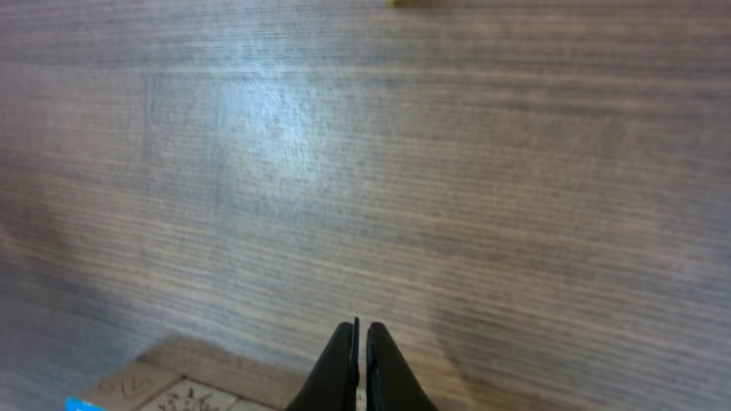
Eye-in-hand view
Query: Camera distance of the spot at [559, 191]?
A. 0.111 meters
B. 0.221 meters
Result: A
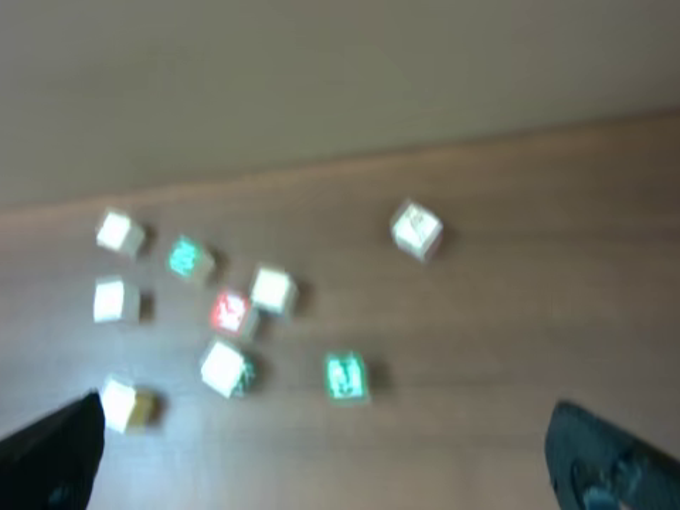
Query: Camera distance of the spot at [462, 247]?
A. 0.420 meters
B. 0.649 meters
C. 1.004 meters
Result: A
